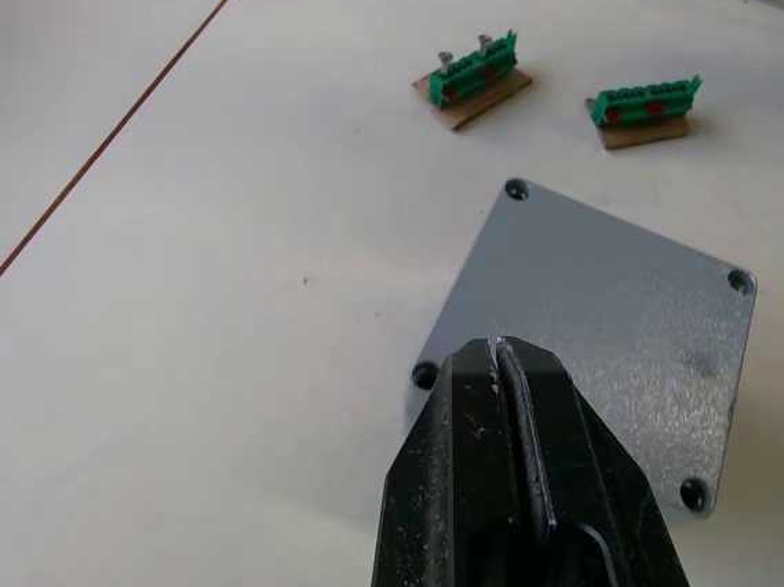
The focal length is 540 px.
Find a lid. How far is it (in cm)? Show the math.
Location: (601, 339)
Opposite edges: (447, 297), (736, 401)
Size in pixels = sqrt((736 - 447)^2 + (401 - 297)^2) = 307 px
True size ≈ 7.2 cm
Distance from the camera = focal length * true size / size in pixels = 540 * 7.2 / 307 = 12.7 cm
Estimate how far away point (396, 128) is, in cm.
23.3
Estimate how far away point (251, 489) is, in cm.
16.4
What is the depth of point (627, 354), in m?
0.13
